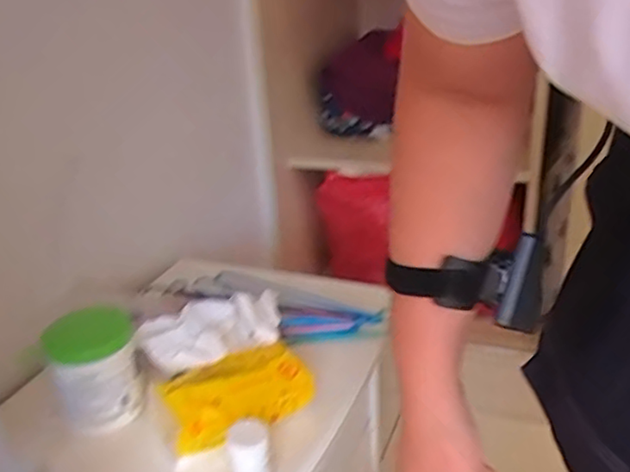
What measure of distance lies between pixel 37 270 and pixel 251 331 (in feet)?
0.935

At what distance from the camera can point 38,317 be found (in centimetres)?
78.8

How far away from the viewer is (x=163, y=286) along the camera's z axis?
934mm

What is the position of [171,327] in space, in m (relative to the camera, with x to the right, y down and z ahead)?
(-0.161, 0.103, 0.708)

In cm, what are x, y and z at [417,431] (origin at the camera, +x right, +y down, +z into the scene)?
(7.4, 14.0, 45.2)

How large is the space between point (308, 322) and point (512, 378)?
50.0 centimetres

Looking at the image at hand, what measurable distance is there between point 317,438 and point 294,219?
70.0cm

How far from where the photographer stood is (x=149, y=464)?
2.041 ft

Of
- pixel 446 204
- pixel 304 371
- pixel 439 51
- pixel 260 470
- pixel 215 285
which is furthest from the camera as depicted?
pixel 215 285

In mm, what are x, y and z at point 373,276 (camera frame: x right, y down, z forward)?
(124, 85, 1337)

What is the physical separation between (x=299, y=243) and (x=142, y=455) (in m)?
0.730

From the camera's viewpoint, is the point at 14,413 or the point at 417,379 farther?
the point at 14,413

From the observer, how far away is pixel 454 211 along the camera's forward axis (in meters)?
0.419

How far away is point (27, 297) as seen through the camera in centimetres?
76.4

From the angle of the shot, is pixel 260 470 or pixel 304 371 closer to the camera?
pixel 260 470

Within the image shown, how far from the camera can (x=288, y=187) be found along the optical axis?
1.288 meters

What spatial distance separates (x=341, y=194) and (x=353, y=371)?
2.169ft

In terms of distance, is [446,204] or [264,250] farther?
[264,250]

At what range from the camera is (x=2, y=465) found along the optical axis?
0.425 meters

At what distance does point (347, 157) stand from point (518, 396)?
55.7cm

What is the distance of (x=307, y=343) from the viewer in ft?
2.542

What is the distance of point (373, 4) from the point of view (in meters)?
1.577

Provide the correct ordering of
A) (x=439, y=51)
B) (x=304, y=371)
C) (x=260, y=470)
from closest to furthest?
(x=439, y=51), (x=260, y=470), (x=304, y=371)
